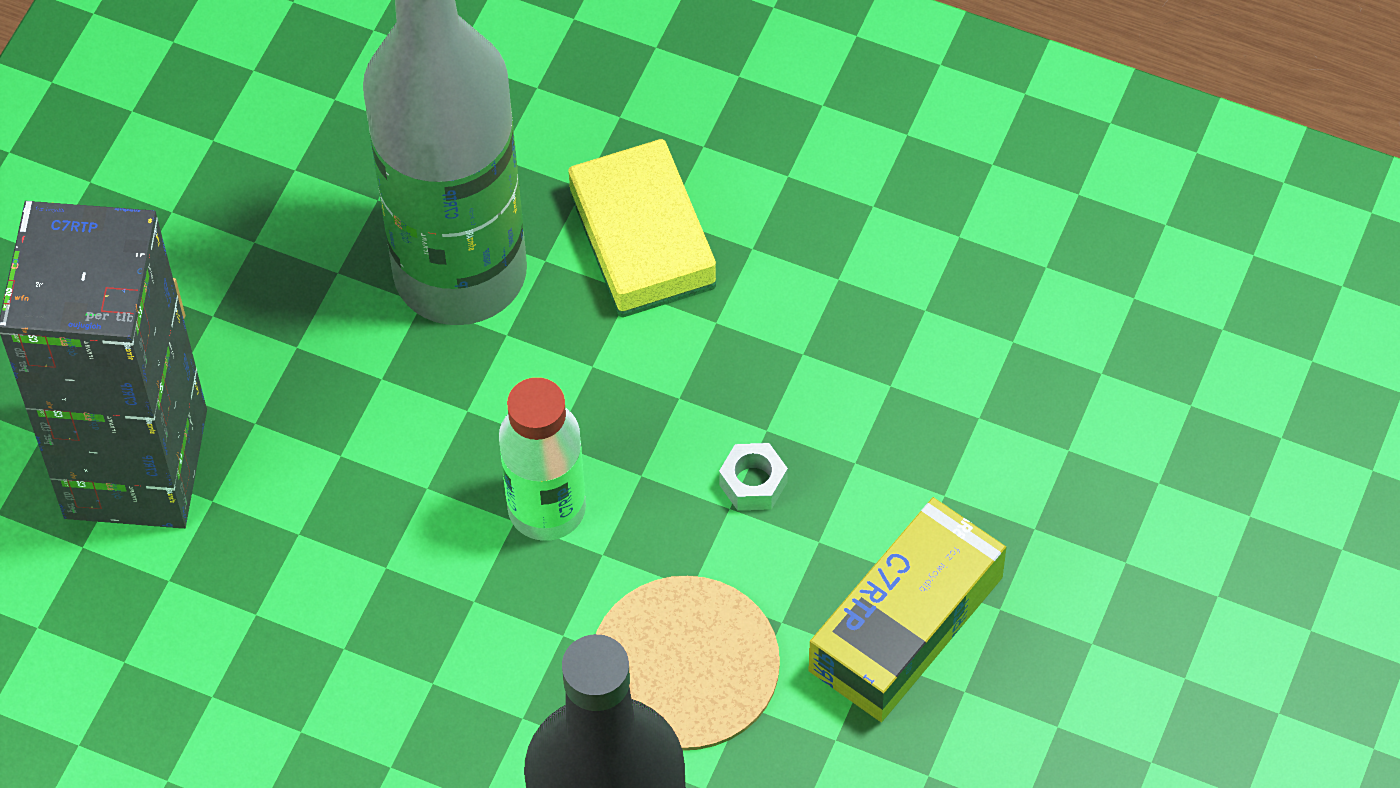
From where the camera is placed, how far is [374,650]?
2.041 m

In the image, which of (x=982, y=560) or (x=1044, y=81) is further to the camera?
(x=1044, y=81)

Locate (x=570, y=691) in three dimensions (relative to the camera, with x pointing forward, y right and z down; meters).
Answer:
(1.705, -0.058, 0.133)

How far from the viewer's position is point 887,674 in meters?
1.988

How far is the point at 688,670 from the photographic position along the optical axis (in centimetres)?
202.8

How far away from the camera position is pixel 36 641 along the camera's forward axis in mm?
2046

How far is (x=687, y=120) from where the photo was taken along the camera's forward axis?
2.202m

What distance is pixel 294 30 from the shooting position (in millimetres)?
2236

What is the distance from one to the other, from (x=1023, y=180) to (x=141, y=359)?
1.774 feet

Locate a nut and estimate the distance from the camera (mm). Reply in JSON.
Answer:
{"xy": [758, 460], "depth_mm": 2083}

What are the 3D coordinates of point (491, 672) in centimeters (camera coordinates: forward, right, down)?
(203.4, -11.1, 14.8)

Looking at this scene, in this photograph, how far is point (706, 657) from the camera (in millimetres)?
2032

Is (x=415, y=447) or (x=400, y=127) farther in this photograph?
(x=415, y=447)

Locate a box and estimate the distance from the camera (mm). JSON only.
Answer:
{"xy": [104, 362], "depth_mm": 1920}

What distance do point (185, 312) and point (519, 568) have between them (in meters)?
0.250

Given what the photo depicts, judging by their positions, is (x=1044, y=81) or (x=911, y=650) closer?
(x=911, y=650)

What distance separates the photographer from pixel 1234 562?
2060mm

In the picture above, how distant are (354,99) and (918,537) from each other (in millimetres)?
442

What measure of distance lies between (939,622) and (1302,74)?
3.586 ft
